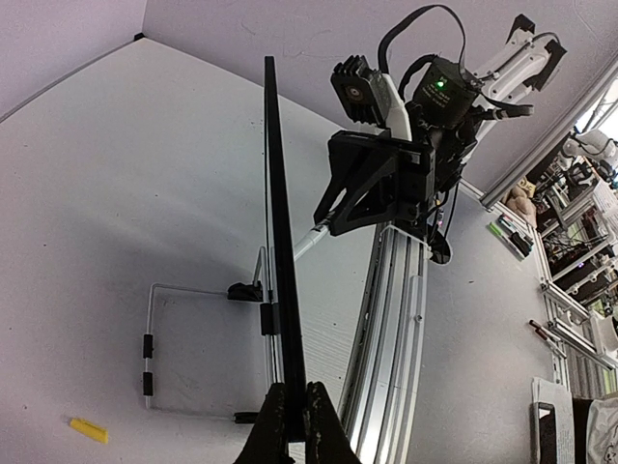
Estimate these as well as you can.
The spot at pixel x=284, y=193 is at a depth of 4.5 in.
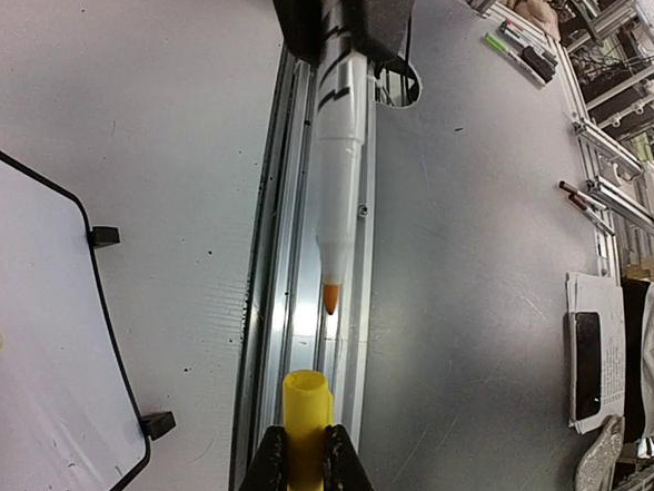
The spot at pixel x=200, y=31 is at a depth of 14.2 in.
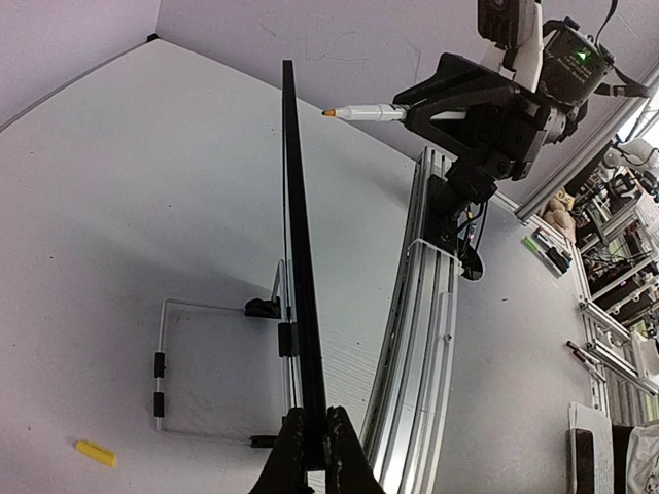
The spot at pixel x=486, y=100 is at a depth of 7.7 in.
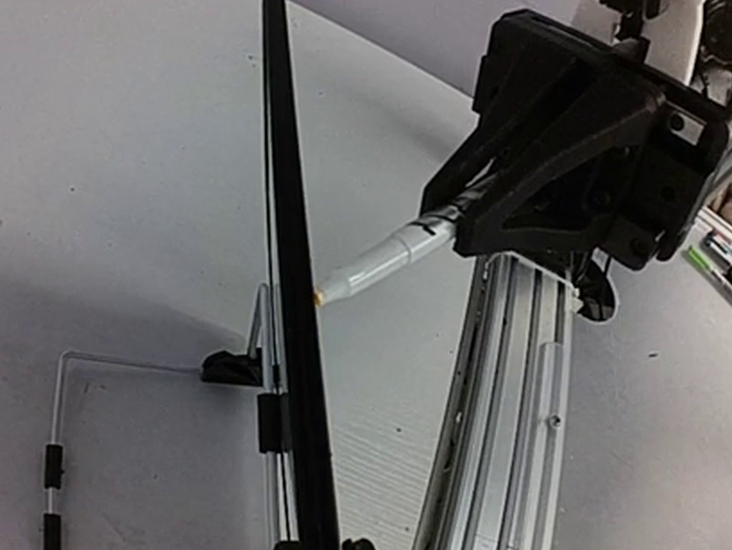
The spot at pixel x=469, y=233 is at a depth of 6.7 in.
